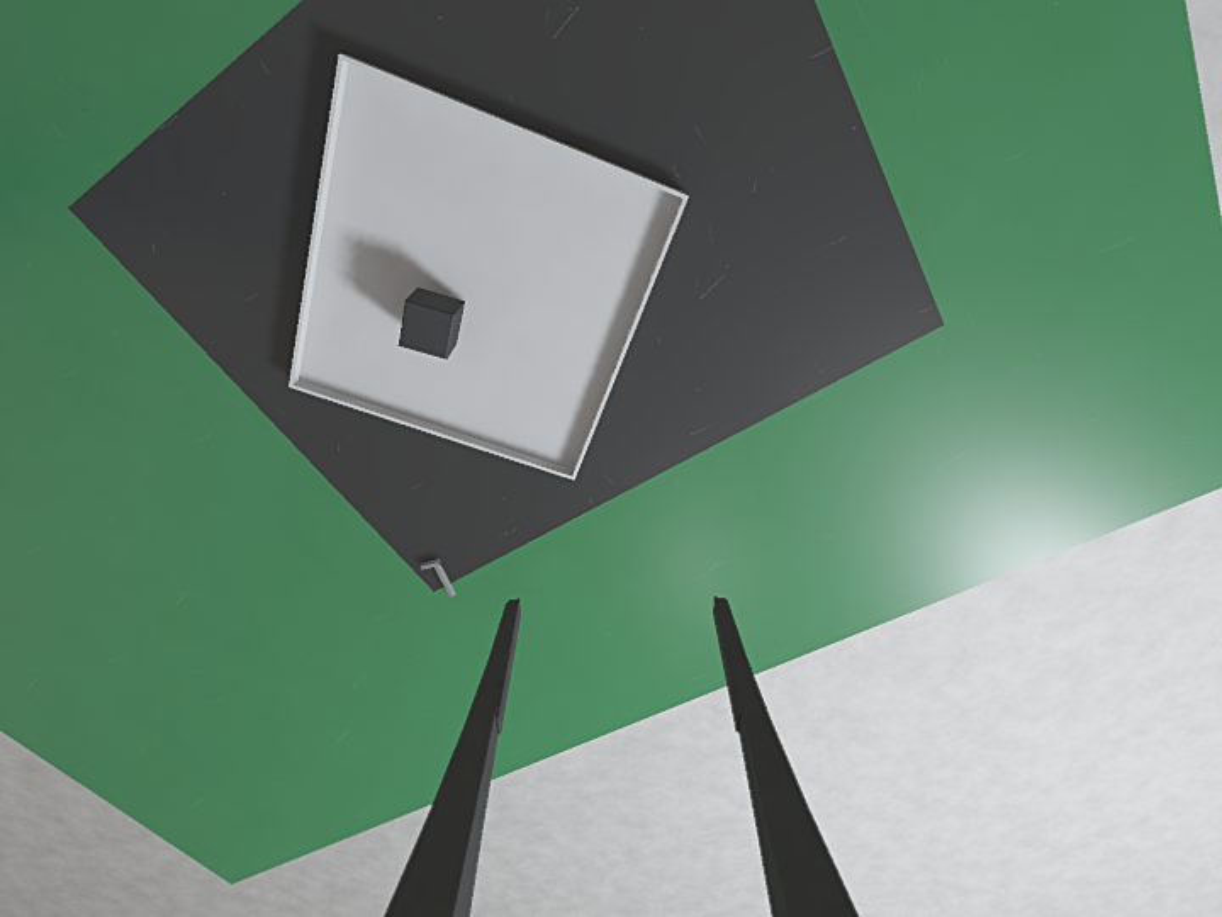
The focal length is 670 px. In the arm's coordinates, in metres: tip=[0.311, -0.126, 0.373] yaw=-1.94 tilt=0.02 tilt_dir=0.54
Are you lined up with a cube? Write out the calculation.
Cube: at (431, 323)
Spot straight below the gripper: (620, 288)
Offset right in the picture ≈ -0.106 m
Offset up in the picture ≈ -0.012 m
Picture right, in the arm's axes = (cos(yaw), sin(yaw)) = (cos(-1.94), sin(-1.94)) = (-0.361, -0.933)
Picture up, in the arm's axes = (-sin(yaw), cos(yaw)) = (0.933, -0.361)
Move = offset right × picture right + offset up × picture up = -0.106 × (-0.361, -0.933) + (-0.012) × (0.933, -0.361) = (0.027, 0.103) m
Goal = tip + move = (0.311, -0.126) + (0.027, 0.103) = (0.338, -0.023) m
Length of the move = √(0.027² + 0.103²) = 0.106 m
Lined up (within 0.02 m)? 0.106 ≥ 0.02, so no
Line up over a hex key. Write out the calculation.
Hex key: at (440, 573)
Spot straight below the gripper: (620, 288)
Offset right in the picture ≈ -0.134 m
Offset up in the picture ≈ -0.211 m
Picture right, in the arm's axes = (cos(yaw), sin(yaw)) = (cos(-1.94), sin(-1.94)) = (-0.361, -0.933)
Picture up, in the arm's axes = (-sin(yaw), cos(yaw)) = (0.933, -0.361)
Move = offset right × picture right + offset up × picture up = -0.134 × (-0.361, -0.933) + (-0.211) × (0.933, -0.361) = (-0.148, 0.201) m
Goal = tip + move = (0.311, -0.126) + (-0.148, 0.201) = (0.163, 0.075) m
Length of the move = √((-0.148)² + 0.201²) = 0.250 m
Lined up before moving (within 0.02 m)? 0.250 ≥ 0.02, so no
